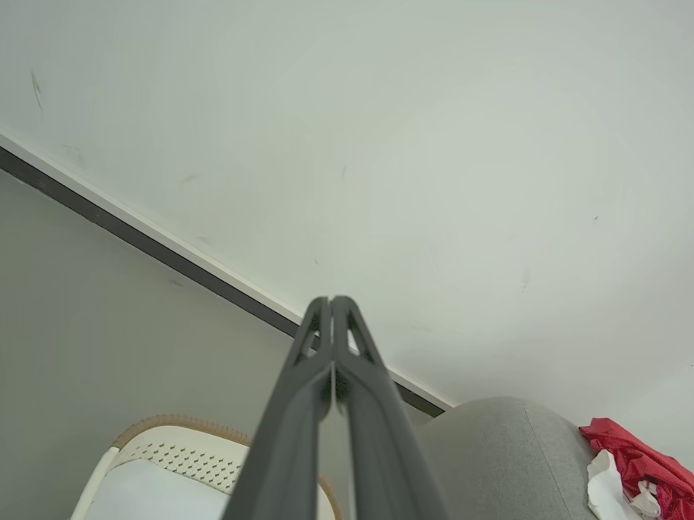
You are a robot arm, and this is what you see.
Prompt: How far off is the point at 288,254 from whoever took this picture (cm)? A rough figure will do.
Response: 73 cm.

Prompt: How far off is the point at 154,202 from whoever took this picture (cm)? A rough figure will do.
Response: 66 cm.

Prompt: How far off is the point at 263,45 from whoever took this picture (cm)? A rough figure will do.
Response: 53 cm.

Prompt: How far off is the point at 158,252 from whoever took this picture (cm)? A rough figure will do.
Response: 71 cm.

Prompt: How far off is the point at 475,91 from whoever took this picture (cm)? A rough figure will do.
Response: 58 cm.

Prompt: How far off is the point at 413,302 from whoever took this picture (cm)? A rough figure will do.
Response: 79 cm.

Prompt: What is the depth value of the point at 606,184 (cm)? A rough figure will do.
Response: 66 cm.

